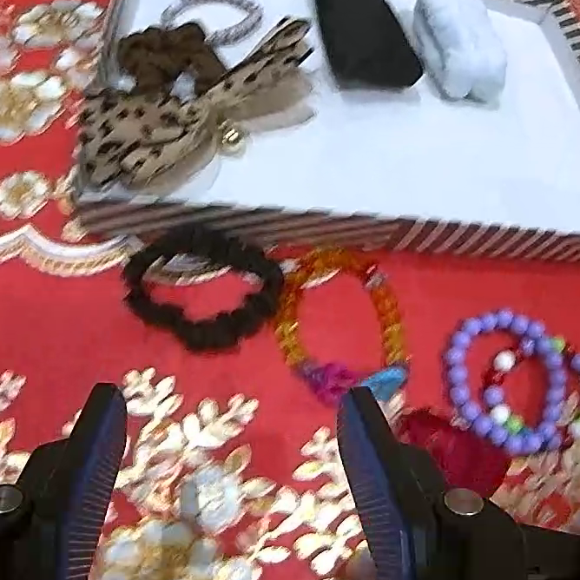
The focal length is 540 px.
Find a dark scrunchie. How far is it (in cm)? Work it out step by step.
Location: (214, 334)
Endpoints: (142, 250), (265, 323)
Size in pixels = sqrt((265 - 142)^2 + (323 - 250)^2) = 143 px
Real size: about 6.4 cm
Depth = focal length * real size / size in pixels = 540 * 6.4 / 143 = 24.2 cm
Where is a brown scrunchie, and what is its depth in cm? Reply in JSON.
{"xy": [151, 56], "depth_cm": 28.1}
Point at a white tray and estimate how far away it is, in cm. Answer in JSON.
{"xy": [542, 174], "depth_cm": 29.0}
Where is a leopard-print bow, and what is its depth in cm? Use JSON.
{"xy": [132, 138], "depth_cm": 23.8}
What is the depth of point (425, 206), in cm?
27.4
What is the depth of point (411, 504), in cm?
7.8
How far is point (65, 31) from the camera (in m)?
0.318
